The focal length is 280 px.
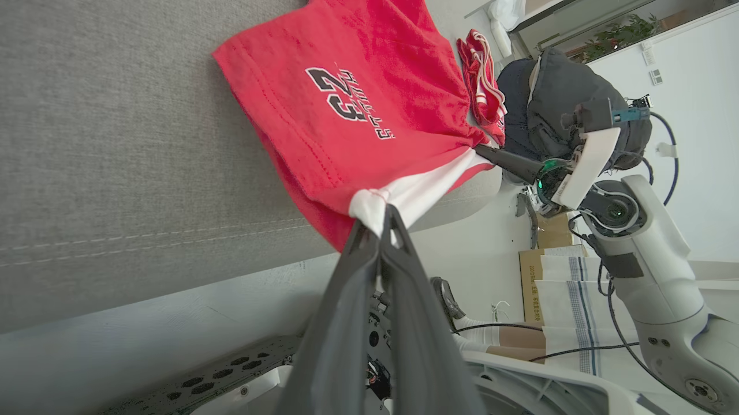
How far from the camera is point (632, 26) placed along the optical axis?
3.47 meters

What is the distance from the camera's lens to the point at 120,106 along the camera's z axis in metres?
0.13

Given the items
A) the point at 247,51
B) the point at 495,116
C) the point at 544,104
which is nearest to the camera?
the point at 247,51

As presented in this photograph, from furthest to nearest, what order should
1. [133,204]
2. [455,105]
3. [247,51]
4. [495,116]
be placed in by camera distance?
1. [495,116]
2. [455,105]
3. [247,51]
4. [133,204]

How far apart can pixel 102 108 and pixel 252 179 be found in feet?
0.26

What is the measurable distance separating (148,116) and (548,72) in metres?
1.61

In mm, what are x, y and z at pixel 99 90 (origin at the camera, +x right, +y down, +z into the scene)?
(-121, -48, 120)

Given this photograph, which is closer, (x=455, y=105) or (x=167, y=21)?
(x=167, y=21)

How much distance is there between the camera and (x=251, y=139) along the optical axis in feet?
0.58

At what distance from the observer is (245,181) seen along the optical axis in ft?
0.57

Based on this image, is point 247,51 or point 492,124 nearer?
point 247,51

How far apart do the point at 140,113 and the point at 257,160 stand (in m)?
0.06

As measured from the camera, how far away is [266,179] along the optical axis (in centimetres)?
18.5

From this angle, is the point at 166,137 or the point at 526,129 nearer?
the point at 166,137

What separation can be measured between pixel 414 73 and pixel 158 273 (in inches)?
10.45

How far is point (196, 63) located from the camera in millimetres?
152

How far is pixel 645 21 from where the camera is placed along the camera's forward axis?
3370 mm

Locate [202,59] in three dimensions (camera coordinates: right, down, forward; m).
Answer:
(-0.093, -0.078, 0.154)

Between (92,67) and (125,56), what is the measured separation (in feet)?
0.05

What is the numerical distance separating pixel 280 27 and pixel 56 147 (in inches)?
5.00

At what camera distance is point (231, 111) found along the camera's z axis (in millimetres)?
167

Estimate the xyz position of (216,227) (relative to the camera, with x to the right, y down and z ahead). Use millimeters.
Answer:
(-88, 17, 162)

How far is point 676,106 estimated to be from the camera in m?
2.47
